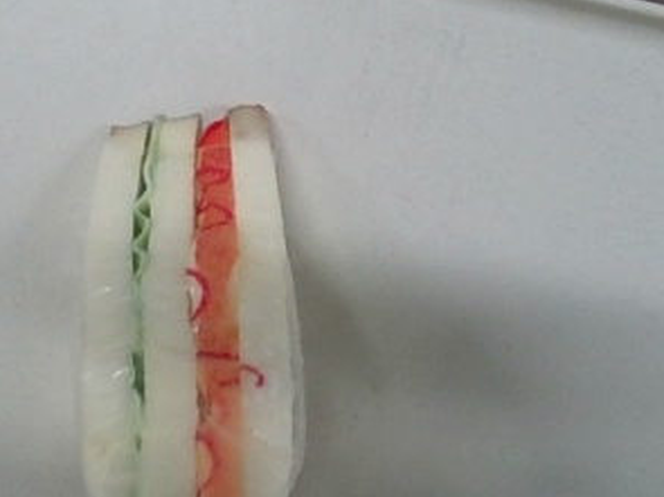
From the look of it, the point at (635, 288) is 0.274 meters from the camera.
Between the point at (113, 111) and the point at (419, 297), the distance is 0.107 meters.
The distance from the camera to the point at (557, 349) comes out to 0.276 meters.
